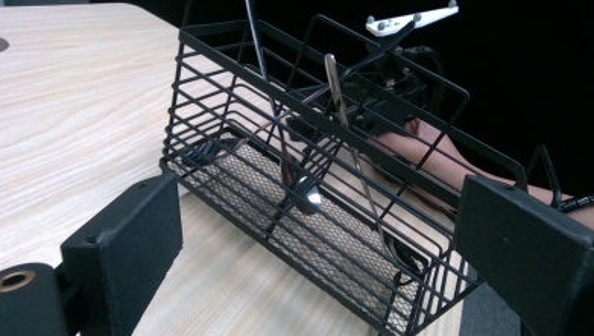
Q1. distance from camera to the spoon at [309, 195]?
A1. 25 centimetres

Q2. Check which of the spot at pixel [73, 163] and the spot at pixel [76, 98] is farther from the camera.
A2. The spot at pixel [76, 98]

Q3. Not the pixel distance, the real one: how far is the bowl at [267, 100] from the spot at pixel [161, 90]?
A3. Not in view

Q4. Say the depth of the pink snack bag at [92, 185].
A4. No pink snack bag visible

